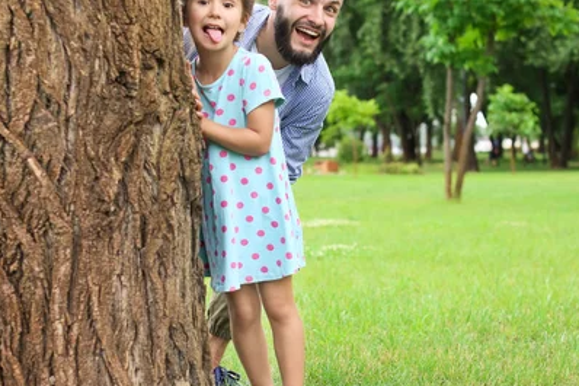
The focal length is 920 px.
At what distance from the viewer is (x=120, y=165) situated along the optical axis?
2.68 meters

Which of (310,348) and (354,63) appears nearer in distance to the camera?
(310,348)

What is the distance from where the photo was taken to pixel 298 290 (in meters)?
6.96

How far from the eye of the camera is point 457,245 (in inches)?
385

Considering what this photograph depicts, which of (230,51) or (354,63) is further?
(354,63)

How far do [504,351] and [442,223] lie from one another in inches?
311

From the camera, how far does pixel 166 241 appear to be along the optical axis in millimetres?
2804

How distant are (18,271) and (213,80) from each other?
3.70ft

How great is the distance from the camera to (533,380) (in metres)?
4.06

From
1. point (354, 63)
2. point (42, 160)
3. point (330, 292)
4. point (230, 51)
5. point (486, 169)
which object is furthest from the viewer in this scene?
point (486, 169)

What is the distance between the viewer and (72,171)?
2607mm

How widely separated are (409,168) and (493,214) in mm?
22041

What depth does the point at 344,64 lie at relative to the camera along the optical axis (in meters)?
37.1

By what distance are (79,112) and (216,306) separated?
1.91 metres

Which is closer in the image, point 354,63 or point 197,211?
point 197,211

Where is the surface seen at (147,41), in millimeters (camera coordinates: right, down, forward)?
(-413, -441, 2712)

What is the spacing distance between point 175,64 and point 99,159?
39cm

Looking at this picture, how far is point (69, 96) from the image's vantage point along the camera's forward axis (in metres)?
2.59

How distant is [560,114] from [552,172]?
490 inches

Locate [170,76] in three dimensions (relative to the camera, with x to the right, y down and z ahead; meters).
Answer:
(-0.36, -0.35, 2.82)

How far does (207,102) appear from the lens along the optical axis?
11.1 ft

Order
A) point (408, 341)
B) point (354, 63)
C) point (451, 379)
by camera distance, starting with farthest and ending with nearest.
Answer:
point (354, 63)
point (408, 341)
point (451, 379)

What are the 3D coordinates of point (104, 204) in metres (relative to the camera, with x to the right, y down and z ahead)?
(-0.53, 0.03, 2.66)
